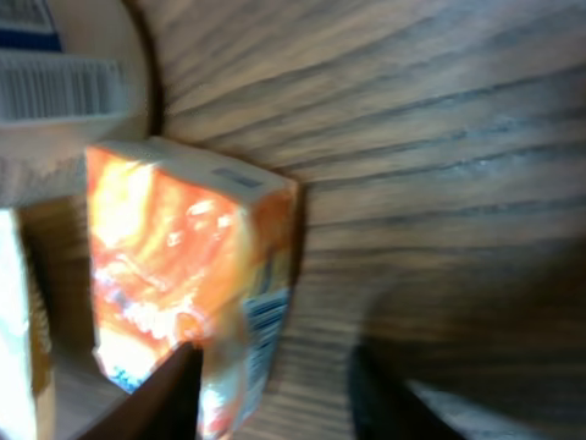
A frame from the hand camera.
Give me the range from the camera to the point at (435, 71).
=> Roughly 75 millimetres
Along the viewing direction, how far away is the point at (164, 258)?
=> Roughly 88 millimetres
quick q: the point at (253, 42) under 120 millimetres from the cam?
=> Yes
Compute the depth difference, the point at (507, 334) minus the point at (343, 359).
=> Roughly -24 millimetres
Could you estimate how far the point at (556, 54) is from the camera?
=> Roughly 65 millimetres
